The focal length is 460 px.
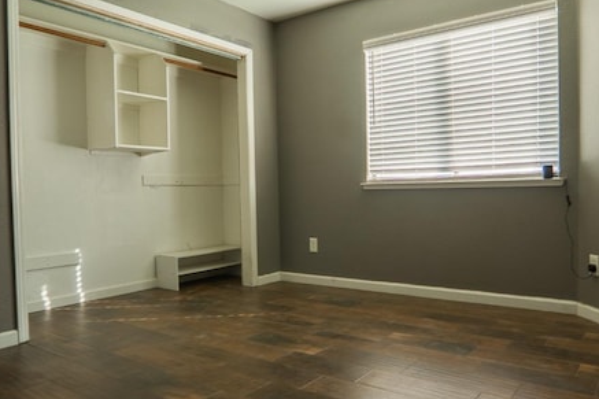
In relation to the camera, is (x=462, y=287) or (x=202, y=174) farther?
(x=202, y=174)

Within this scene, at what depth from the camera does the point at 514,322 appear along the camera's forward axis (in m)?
2.63

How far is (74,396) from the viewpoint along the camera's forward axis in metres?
1.95

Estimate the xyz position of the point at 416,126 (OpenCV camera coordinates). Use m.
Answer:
(0.91, -0.57, 3.48)

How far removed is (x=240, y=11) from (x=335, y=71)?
971 mm

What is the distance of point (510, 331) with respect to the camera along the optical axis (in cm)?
248

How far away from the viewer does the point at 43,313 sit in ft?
11.2

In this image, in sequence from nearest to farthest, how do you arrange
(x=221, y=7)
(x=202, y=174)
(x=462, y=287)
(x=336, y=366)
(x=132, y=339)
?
(x=336, y=366)
(x=132, y=339)
(x=462, y=287)
(x=221, y=7)
(x=202, y=174)

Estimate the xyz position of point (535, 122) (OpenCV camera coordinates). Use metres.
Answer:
(1.57, -0.51, 2.90)

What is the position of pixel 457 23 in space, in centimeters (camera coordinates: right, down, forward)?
(114, -126, 320)

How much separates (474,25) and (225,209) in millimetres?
2999

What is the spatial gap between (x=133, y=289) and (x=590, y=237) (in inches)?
139

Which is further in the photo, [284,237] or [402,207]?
[284,237]

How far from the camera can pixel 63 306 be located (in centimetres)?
361

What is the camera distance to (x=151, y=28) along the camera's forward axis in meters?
3.44

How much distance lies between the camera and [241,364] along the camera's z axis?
7.29 feet

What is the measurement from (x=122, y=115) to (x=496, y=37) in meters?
3.04

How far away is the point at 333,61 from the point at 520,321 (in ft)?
8.38

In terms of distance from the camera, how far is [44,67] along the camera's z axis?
11.9ft

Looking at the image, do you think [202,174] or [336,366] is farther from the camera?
[202,174]

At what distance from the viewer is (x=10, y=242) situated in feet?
8.81

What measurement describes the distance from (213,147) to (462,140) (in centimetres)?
258

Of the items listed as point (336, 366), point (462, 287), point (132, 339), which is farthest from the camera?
point (462, 287)
